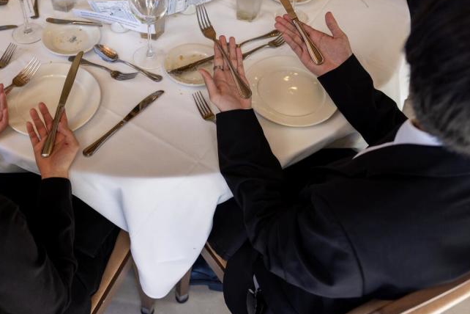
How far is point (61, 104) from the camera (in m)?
1.09
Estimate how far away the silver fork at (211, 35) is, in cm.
128.0
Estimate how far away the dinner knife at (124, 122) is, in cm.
109.8
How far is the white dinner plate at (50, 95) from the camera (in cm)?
115.0
